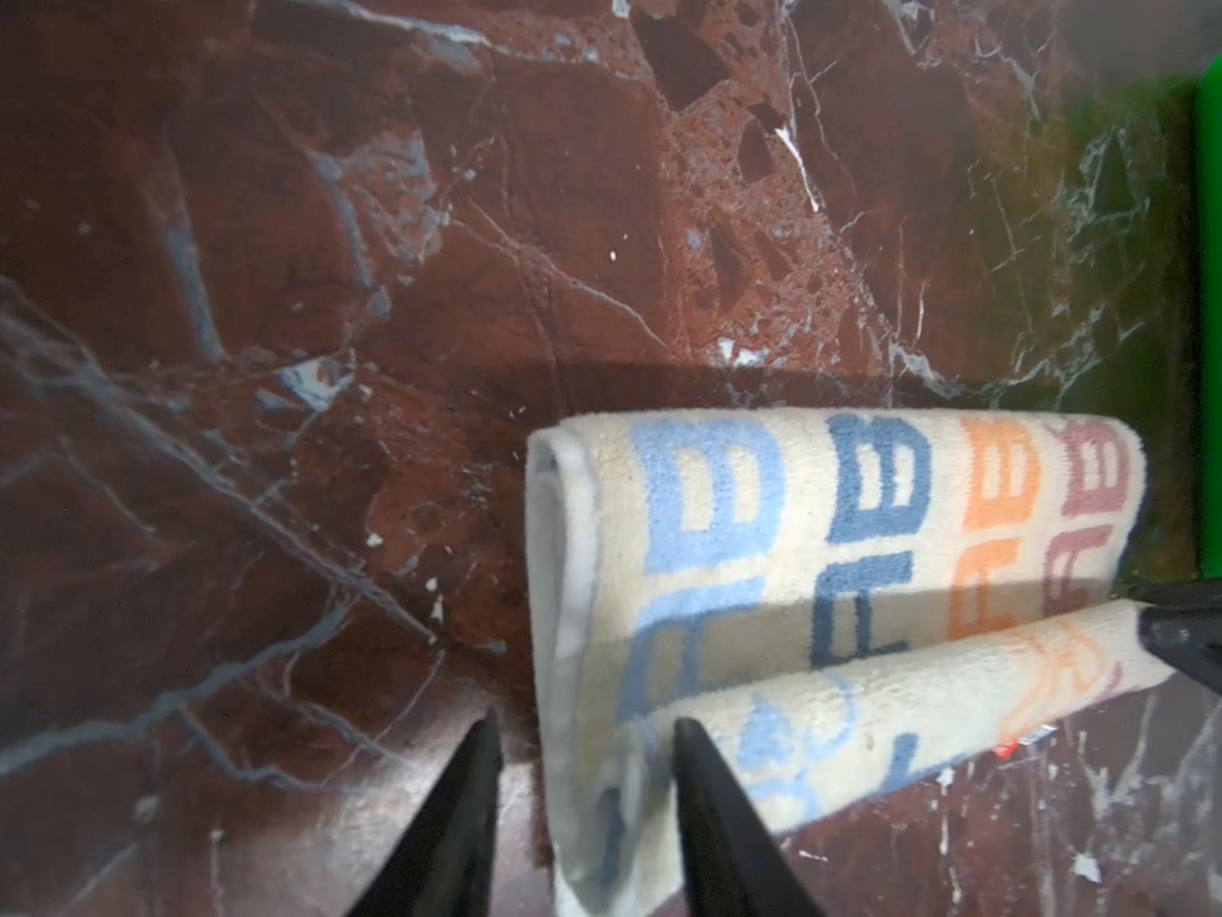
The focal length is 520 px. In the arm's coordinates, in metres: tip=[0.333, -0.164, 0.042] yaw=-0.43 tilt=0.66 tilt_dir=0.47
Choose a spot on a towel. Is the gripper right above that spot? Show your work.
Towel: at (800, 578)
Going straight down, the gripper lands at: (552, 721)
Error right in the image ≈ 0.068 m
Error up in the image ≈ 0.022 m
Image right, in the arm's axes = (cos(yaw), sin(yaw)) = (cos(-0.43), sin(-0.43)) = (0.909, -0.417)
Image up, in the arm's axes = (-sin(yaw), cos(yaw)) = (0.417, 0.909)
Move = error right × image right + error up × image up = 0.068 × (0.909, -0.417) + 0.022 × (0.417, 0.909) = (0.071, -0.008) m
Goal = tip + move = (0.333, -0.164) + (0.071, -0.008) = (0.404, -0.172) m
Length of the move = √(0.071² + (-0.008)²) = 0.071 m
Lined up (within 0.02 m)? 0.071 ≥ 0.02, so no
